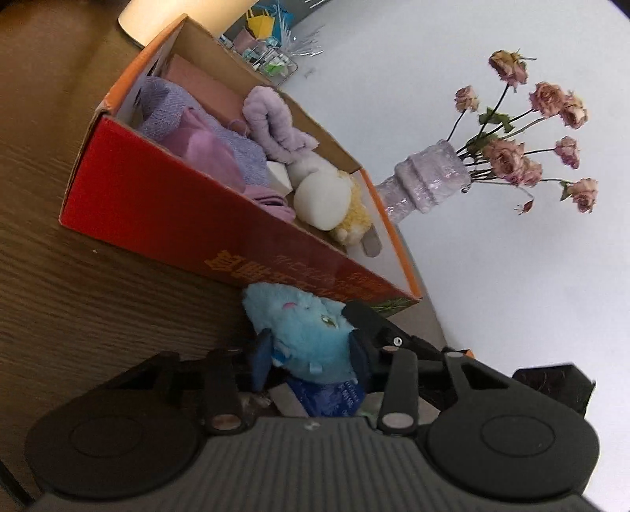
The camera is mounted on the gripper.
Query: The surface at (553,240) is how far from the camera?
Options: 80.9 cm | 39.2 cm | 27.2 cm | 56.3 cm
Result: 56.3 cm
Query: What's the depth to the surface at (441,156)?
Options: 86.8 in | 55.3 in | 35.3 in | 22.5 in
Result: 22.5 in
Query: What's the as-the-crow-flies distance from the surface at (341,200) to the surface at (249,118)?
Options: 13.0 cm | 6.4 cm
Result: 13.0 cm
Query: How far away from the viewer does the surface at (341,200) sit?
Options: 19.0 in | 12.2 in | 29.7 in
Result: 12.2 in
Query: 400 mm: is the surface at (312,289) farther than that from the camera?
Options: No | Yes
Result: No
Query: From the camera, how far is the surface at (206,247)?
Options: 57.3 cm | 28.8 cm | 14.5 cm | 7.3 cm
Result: 14.5 cm
